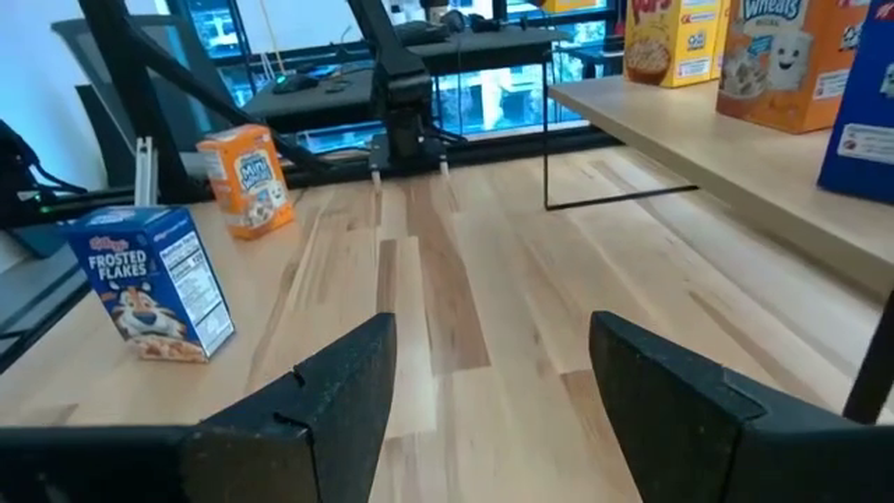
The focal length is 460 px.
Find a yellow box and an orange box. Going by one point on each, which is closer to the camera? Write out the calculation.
Yellow box: at (672, 25), depth ≈ 38.6 cm
Orange box: at (246, 179), depth ≈ 54.2 cm
Compare the depths: 38.6 < 54.2
Closer to the camera: yellow box
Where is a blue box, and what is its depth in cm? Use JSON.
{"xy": [137, 249], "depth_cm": 31.8}
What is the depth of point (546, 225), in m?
0.524
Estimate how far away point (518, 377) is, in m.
0.320
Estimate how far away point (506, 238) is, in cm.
50.6
